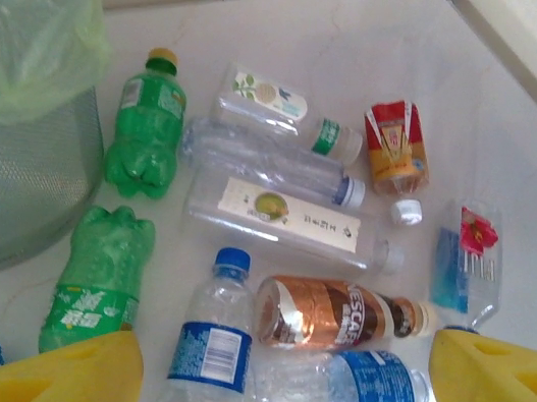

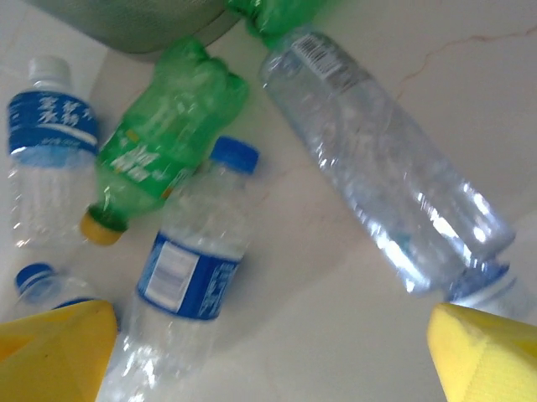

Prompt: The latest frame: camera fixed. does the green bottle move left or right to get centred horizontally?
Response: right

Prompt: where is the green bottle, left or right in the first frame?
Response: left

